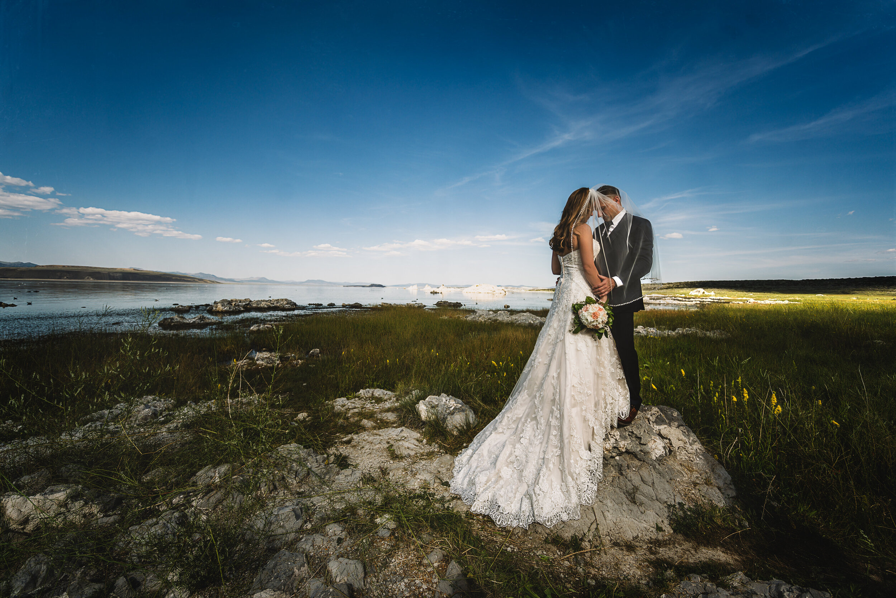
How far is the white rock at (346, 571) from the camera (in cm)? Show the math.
Edges: (330, 573), (364, 574)
Physical size ≈ 21.8 cm
Size in pixels = sqrt((364 - 330)^2 + (574 - 573)^2) = 34 px
Focal length ≈ 330 px
Distance = focal length * physical size / size in pixels = 330 * 21.8 / 34 = 211.6 cm
